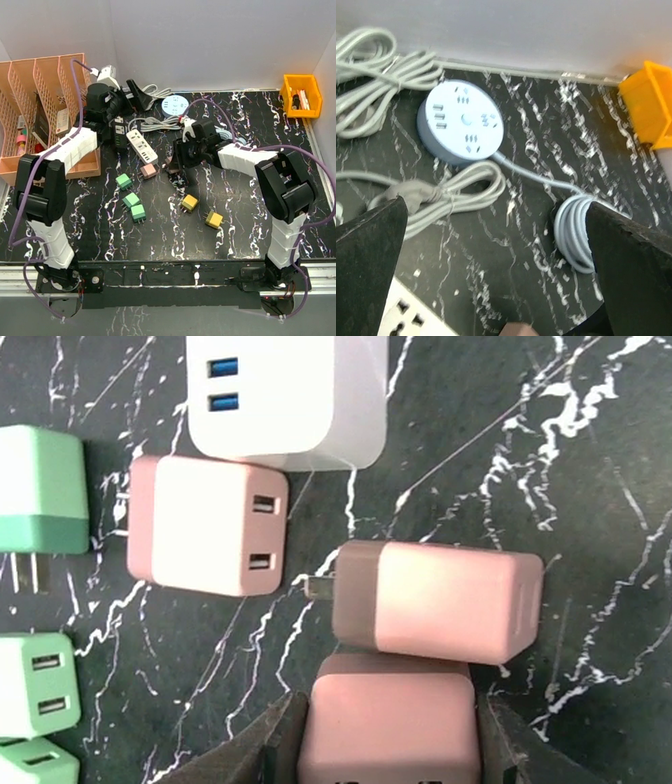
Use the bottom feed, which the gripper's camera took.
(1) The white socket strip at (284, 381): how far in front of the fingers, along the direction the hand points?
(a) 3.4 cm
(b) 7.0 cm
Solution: (b)
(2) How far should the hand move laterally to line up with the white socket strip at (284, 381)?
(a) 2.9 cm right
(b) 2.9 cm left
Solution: (b)
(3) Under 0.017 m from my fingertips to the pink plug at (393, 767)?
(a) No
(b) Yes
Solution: (a)
